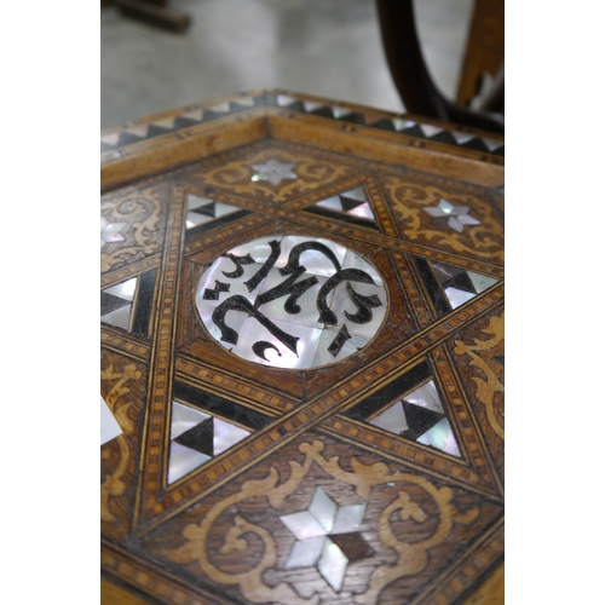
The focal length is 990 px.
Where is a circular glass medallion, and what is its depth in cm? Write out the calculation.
Location: (291, 300)
Endpoints: (196, 298), (385, 305)
Apparent size = √((385 − 196)² + (305 − 298)²) = 189 px
Physical size ≈ 8.9 cm
Depth = focal length × physical size / apparent size = 990 × 8.9 / 189 = 46.6 cm
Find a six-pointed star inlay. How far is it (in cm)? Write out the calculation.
Location: (327, 537)
Endpoints: (316, 488), (339, 591)
Apparent size = √((339 − 316)² + (591 − 488)²) = 106 px
Physical size ≈ 4.0 cm
Depth = focal length × physical size / apparent size = 990 × 4.0 / 106 = 37.4 cm
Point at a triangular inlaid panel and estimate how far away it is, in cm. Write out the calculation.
Location: (419, 419)
Endpoints: (387, 405), (455, 438)
Apparent size = √((455 − 387)² + (438 − 405)²) = 76 px
Physical size ≈ 3.2 cm
Depth = focal length × physical size / apparent size = 990 × 3.2 / 76 = 41.7 cm
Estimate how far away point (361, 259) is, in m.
0.497
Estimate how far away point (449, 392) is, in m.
0.430
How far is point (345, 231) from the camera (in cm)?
51.7
